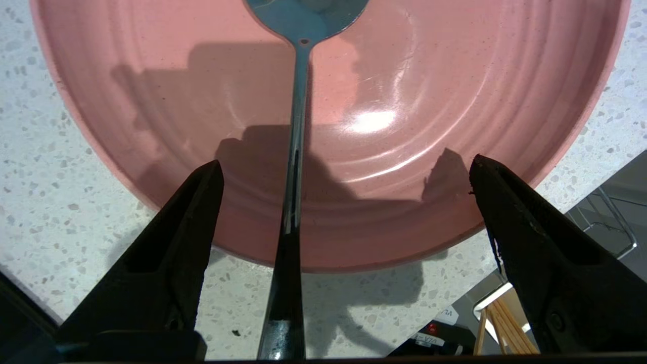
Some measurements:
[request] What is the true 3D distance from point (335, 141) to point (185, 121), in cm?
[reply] That's roughly 6.1 centimeters.
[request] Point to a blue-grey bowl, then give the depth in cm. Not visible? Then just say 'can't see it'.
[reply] can't see it
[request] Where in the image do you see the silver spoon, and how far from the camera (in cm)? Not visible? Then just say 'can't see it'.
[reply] (297, 127), 13.2 centimeters
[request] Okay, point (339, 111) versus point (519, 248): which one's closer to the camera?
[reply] Going with point (519, 248).
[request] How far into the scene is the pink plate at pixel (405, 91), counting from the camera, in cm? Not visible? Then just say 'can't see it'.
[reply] About 13.4 centimeters.
